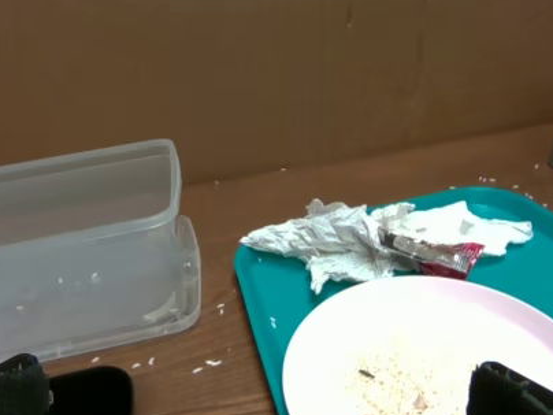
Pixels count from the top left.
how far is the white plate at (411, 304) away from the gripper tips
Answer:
approximately 10.3 inches
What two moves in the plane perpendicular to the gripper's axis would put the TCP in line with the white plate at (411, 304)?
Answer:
right 4.5 inches / down 5.0 inches
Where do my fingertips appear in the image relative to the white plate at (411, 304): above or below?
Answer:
below
